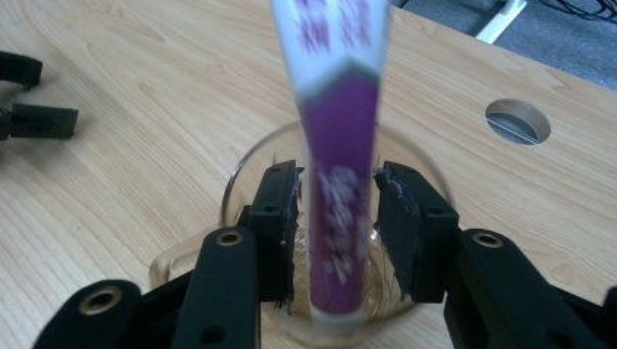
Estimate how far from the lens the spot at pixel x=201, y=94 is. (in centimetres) 28.0 cm
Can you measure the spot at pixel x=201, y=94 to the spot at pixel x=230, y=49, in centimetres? 6.6 cm
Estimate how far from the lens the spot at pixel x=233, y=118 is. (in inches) 10.4 in
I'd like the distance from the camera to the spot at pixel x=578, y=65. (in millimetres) 1197 mm
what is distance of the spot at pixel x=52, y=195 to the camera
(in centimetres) 22.6 cm
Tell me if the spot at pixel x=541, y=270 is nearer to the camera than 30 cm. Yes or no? yes
